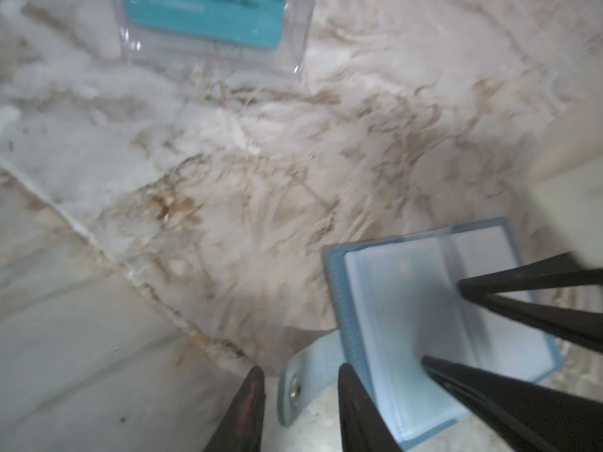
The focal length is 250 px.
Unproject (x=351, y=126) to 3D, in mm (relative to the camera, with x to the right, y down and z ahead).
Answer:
(36, -67, 185)

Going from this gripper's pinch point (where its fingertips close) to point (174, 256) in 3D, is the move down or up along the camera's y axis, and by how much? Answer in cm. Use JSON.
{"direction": "up", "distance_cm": 4.0}

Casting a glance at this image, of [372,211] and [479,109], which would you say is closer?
[372,211]

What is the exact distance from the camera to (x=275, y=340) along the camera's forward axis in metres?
0.12

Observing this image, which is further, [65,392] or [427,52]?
[427,52]

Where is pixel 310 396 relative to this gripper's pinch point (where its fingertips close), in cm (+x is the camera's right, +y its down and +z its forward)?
(0.5, 2.4, 2.8)

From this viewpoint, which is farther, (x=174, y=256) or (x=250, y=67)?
(x=250, y=67)

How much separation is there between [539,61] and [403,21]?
0.671 ft

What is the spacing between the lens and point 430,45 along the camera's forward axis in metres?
0.25

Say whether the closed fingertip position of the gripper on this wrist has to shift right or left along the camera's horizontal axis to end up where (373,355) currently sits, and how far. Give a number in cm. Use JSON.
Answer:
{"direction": "right", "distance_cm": 3.8}

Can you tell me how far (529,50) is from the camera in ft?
1.03

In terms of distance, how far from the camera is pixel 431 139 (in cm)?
20.9

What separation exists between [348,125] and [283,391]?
0.525ft

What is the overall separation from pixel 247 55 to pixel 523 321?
8.77 inches

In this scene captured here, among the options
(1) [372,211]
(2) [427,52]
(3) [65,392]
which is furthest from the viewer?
(2) [427,52]

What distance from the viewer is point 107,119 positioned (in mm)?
132

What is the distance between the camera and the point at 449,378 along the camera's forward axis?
116mm

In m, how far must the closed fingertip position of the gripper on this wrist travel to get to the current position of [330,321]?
0.05

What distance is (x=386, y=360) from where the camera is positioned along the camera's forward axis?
13.3 cm

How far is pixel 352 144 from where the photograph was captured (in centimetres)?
18.0

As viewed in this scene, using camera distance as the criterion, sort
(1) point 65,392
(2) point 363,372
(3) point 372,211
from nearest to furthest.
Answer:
(1) point 65,392 < (2) point 363,372 < (3) point 372,211

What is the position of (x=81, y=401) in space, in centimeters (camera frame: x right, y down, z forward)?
(-8.6, 6.4, 9.7)

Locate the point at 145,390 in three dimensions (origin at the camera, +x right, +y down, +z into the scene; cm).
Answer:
(-6.5, 6.4, 10.4)

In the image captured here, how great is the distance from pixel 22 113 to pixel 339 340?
0.605ft

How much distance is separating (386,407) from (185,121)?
179mm

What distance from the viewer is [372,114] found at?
0.639 ft

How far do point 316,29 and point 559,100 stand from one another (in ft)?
1.01
